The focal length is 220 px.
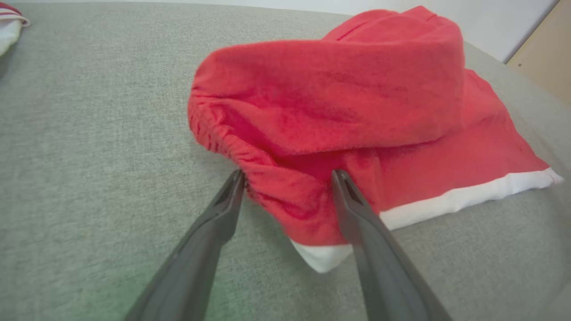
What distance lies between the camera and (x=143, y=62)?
0.533 feet

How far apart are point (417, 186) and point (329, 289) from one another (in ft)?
0.30

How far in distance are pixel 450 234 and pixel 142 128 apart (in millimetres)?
207

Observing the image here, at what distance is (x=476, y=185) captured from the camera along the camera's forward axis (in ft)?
0.54

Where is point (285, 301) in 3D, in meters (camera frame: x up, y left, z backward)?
(-0.060, 0.000, -0.098)

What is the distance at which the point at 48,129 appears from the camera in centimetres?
11.5

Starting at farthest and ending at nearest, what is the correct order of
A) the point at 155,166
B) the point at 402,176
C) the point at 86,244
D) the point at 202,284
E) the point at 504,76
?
the point at 504,76 → the point at 402,176 → the point at 155,166 → the point at 86,244 → the point at 202,284

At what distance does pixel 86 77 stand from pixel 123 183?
0.10 metres

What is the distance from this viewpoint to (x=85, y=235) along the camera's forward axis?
9.3 centimetres

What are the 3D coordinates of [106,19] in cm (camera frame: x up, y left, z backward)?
(15.2, 17.7, -20.2)

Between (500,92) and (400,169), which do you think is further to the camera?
(500,92)

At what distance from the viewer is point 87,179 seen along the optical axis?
105 millimetres

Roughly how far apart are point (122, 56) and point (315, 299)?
0.22 m

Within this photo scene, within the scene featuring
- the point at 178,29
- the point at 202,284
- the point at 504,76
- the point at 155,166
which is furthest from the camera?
the point at 504,76

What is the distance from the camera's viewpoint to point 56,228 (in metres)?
0.09

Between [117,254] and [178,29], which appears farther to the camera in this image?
[178,29]

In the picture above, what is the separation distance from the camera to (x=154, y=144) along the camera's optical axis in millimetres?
123

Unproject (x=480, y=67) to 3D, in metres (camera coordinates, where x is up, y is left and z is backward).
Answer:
(0.170, -0.319, -0.334)

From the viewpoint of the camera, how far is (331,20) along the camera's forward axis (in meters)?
0.32

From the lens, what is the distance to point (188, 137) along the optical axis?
5.12 inches

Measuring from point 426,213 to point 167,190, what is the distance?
159 mm

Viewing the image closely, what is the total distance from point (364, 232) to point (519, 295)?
0.484 ft

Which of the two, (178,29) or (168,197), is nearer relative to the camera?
(168,197)
